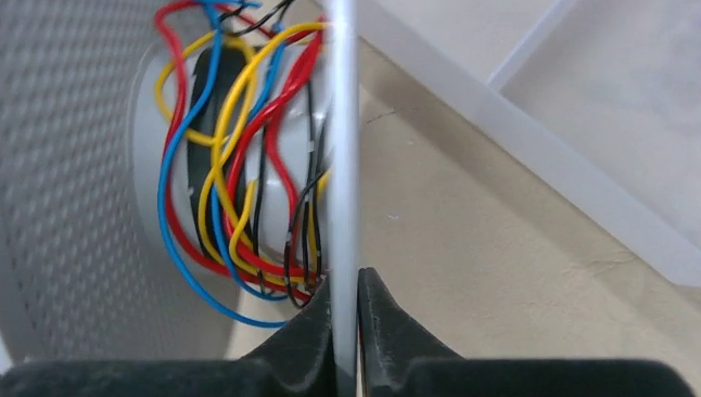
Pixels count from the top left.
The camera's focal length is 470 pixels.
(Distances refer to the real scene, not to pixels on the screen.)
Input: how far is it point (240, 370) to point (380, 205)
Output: I'd say 23.8 cm.
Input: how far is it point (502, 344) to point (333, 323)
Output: I'd say 18.6 cm.
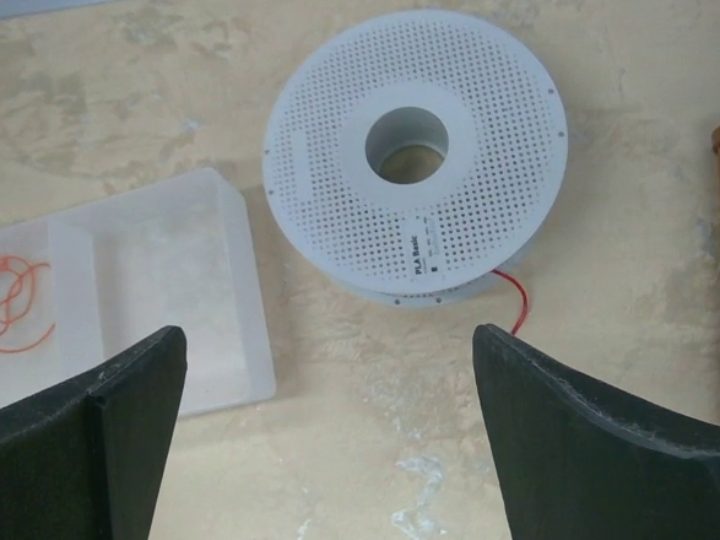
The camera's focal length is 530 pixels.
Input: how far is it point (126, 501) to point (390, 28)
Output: I'd say 34.9 cm.
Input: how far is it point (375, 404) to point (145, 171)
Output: I'd say 28.3 cm.
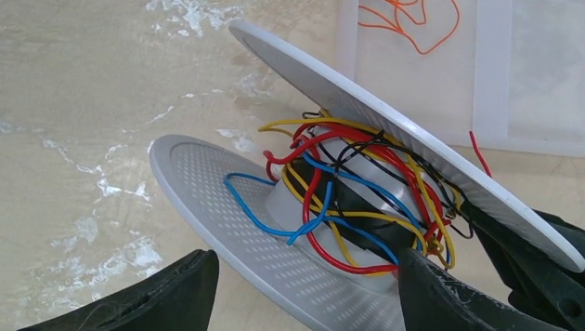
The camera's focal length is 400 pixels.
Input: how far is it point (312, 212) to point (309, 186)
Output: I'd say 1.2 cm.
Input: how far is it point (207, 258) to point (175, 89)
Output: I'd say 24.1 cm.
